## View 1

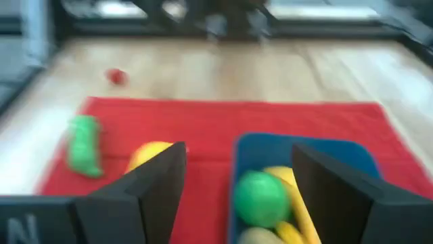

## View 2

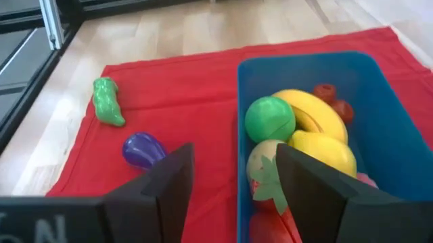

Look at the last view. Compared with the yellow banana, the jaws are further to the left in the image.
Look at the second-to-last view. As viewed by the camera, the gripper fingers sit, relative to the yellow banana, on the left.
